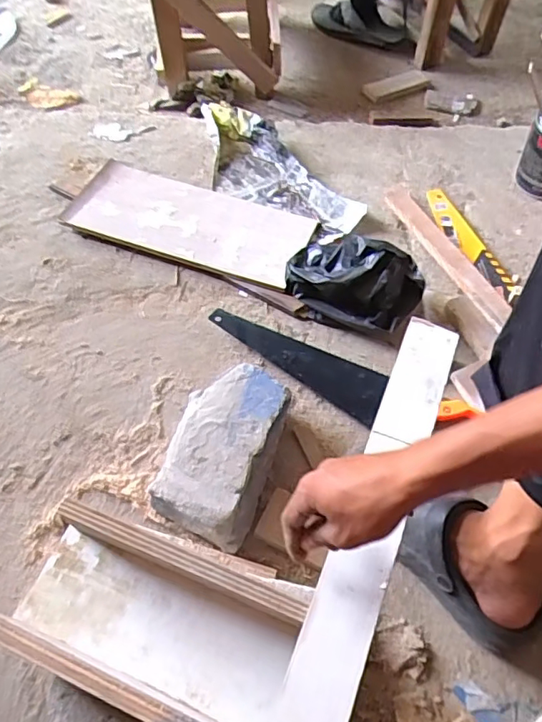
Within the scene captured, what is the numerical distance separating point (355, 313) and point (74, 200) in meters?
0.529

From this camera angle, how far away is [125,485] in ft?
2.283

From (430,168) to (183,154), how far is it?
0.464m

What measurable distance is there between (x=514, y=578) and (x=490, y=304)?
434 millimetres

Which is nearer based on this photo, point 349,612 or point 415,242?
point 349,612

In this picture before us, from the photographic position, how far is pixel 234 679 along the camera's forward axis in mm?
511

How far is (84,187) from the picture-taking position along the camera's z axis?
3.198 ft

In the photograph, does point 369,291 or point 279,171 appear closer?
point 369,291

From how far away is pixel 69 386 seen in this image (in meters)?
0.768

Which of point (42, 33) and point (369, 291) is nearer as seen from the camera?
point (369, 291)

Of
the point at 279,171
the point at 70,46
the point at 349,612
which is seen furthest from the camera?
the point at 70,46

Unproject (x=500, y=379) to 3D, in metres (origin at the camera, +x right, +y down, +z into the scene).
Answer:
(0.233, 0.019, 0.560)

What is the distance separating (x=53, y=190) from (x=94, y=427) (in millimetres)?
476

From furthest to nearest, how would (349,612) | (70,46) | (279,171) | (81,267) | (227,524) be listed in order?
(70,46), (279,171), (81,267), (227,524), (349,612)

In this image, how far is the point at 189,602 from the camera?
0.545 metres

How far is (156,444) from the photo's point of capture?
72.9cm

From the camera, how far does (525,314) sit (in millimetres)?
533

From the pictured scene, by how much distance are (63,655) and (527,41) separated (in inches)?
64.78

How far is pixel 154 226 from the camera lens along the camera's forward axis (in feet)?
2.932

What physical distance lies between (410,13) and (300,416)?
1.136 m

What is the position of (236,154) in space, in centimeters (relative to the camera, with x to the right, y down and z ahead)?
(-6.4, -38.4, 102.4)

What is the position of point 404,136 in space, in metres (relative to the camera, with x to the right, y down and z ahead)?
(0.262, -0.441, 1.084)

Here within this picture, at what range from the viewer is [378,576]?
1.634 feet
